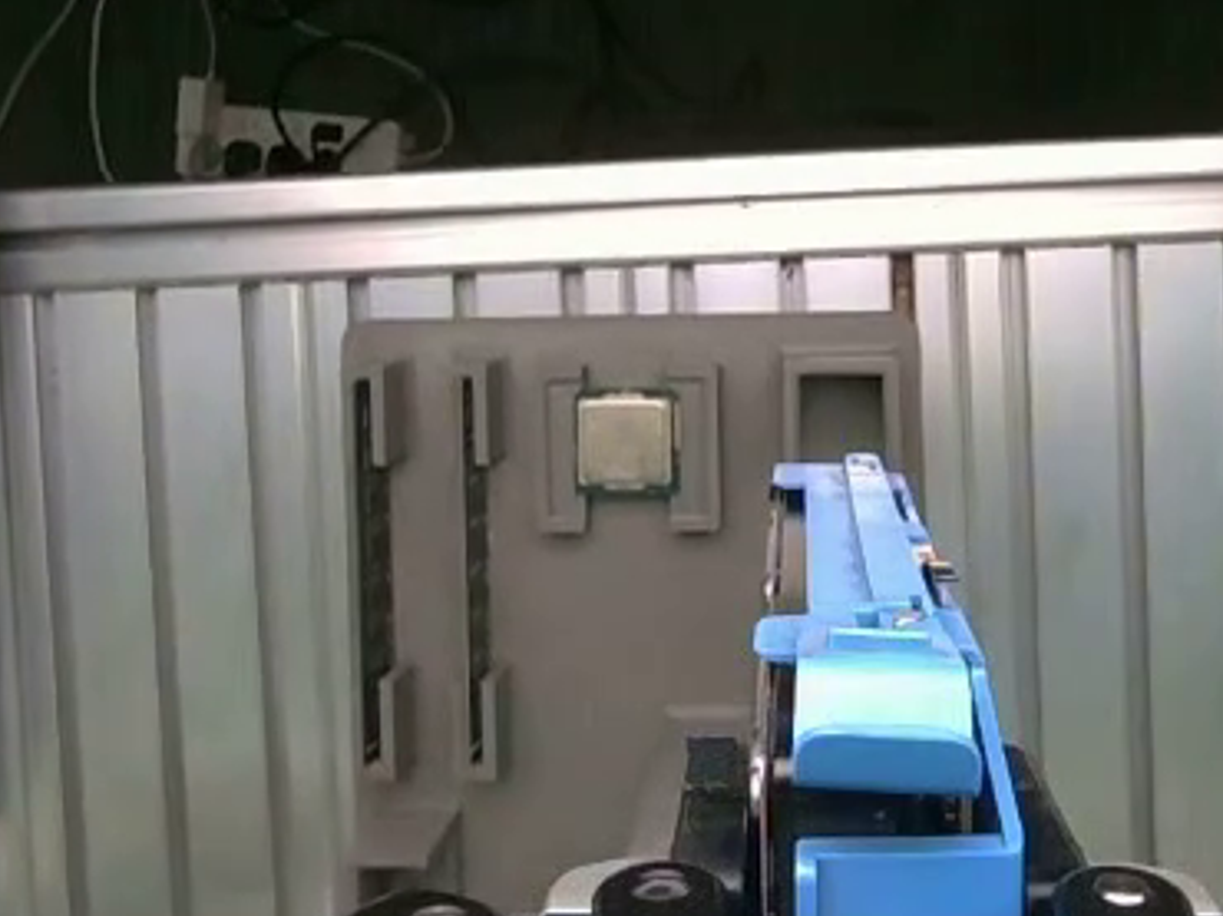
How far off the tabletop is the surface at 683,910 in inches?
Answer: Its height is 14.6 in.
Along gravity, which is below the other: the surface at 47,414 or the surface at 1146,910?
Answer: The surface at 47,414 is lower.
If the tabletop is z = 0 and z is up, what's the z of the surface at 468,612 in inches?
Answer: It's 1.1 in up.
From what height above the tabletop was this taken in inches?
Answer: The camera is at 18.6 in.
